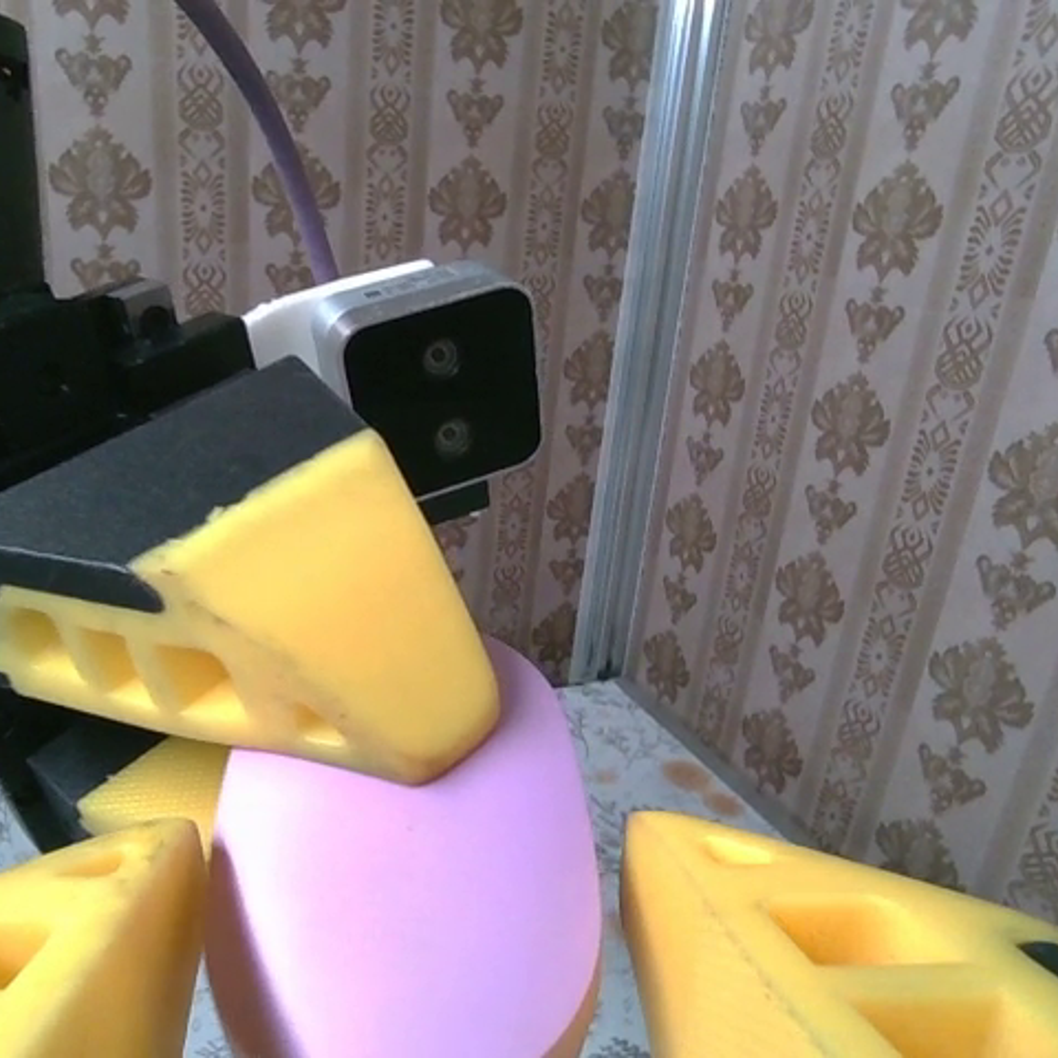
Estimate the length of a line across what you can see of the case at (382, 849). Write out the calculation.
True size ~ 3.8 cm
Opposite edges: (221, 849), (594, 849)
Apparent size = 594 - 221 = 373 px
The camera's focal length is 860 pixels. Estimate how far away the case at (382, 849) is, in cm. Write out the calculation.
Distance from the camera = focal length * true size / apparent size = 860 * 3.8 / 373 = 8.8 cm
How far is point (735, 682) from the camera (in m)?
0.738
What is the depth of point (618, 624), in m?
0.874
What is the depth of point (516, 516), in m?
0.822
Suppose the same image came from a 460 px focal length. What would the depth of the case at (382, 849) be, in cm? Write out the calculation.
Distance from the camera = focal length * true size / apparent size = 460 * 3.8 / 373 = 4.7 cm
